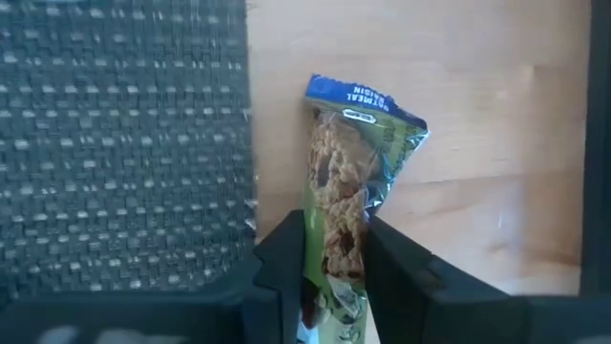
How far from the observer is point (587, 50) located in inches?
5.21

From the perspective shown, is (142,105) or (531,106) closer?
(142,105)

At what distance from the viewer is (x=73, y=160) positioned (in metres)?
0.087

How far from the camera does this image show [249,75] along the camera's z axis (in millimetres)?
97

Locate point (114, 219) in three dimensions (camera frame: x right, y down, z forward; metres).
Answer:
(-0.057, 0.014, 0.092)

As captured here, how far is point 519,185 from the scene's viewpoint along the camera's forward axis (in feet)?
0.435

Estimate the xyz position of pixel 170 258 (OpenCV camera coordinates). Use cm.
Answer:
(-4.3, 2.7, 9.8)

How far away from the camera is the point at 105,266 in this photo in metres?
0.093

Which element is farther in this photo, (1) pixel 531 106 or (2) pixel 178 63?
(1) pixel 531 106

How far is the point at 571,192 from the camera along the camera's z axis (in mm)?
142

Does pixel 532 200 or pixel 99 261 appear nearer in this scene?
pixel 99 261

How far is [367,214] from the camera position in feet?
0.292

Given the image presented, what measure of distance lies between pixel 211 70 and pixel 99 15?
0.032 meters

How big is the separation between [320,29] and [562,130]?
4.61 inches

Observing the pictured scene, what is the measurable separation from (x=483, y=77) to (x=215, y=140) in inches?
4.11

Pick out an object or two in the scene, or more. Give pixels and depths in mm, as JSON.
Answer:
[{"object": "dark woven mat", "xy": [125, 143], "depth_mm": 90}]

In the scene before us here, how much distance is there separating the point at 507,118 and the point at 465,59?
0.031 meters

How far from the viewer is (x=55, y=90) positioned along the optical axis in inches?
3.30
